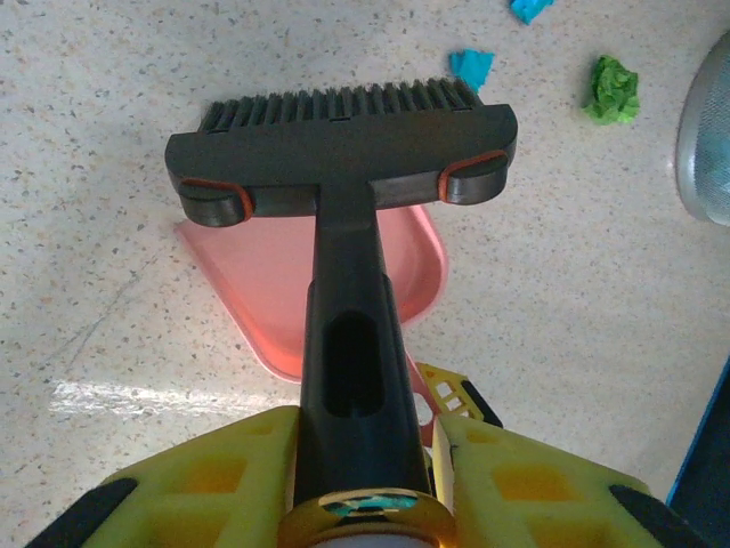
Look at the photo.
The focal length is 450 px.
Q: Tell me whether the pink dustpan located at (262, 285) is closer to the camera than the translucent blue bin located at (707, 126).
A: yes
Q: Along the viewing direction, how far away is the point at (557, 154) in inches? Use a full sentence.
A: The estimated depth of the point at (557, 154) from the camera is 15.0 inches.
Q: Give me the range from the camera to the point at (448, 523). Measure in inches. Use a full sentence.
A: The z-distance from the camera to the point at (448, 523) is 2.8 inches.
Q: What's the camera depth reading for the point at (210, 138) in inches? Use a full sentence.
A: The z-distance from the camera to the point at (210, 138) is 6.3 inches.
Q: What distance is there between the translucent blue bin located at (707, 126) and the dark brush located at (342, 148) in inches? Use a full sentence.
A: The translucent blue bin located at (707, 126) and the dark brush located at (342, 148) sit about 17.9 inches from each other.
Q: Could you estimate how far the dark brush located at (342, 148) is from the camera in inches? Use a full sentence.
A: The depth of the dark brush located at (342, 148) is 6.1 inches.
Q: Quick one: the point at (126, 478) nearer the lens than the point at (567, 168)?
A: yes
